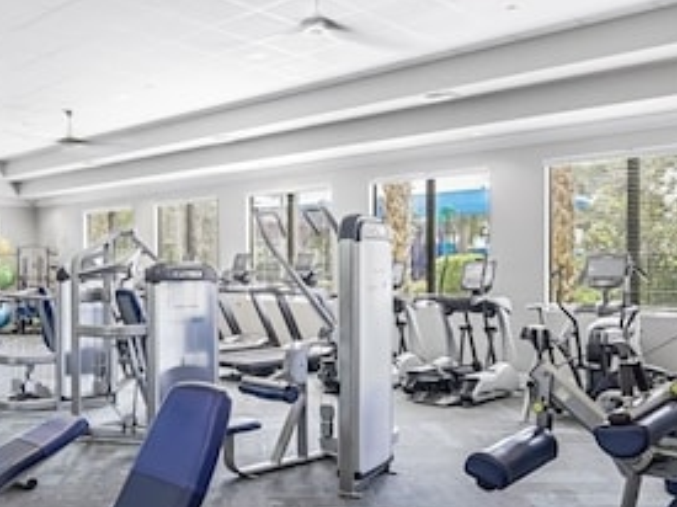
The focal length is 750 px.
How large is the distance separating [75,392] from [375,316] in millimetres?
2835

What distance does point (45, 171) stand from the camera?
12.3 metres

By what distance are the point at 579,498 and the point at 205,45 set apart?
14.9ft

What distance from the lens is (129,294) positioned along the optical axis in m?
5.68

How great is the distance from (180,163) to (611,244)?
19.5ft

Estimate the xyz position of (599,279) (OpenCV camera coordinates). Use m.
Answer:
(2.28, 0.23, 6.99)

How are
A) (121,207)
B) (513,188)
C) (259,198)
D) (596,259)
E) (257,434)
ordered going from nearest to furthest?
(257,434), (596,259), (513,188), (259,198), (121,207)

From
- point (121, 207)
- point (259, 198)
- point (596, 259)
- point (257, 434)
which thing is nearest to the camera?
point (257, 434)

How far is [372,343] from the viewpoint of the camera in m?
4.57

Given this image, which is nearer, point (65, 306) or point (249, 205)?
point (65, 306)

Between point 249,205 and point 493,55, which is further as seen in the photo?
point 249,205

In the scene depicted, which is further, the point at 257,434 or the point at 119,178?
the point at 119,178

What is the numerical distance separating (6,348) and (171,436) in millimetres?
10252

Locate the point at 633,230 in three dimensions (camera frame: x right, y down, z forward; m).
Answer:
(2.99, -0.24, 8.13)

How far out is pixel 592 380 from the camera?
22.7 ft

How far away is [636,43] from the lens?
6.12 metres

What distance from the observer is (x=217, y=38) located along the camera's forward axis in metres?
6.26

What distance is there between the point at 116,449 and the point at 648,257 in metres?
5.64

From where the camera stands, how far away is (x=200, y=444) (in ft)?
5.91

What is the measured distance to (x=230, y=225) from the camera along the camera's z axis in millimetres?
11379

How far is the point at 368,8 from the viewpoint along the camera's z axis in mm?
5688

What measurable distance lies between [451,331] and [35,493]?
533 centimetres

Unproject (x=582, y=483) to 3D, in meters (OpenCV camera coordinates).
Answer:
(1.44, 1.38, 4.68)
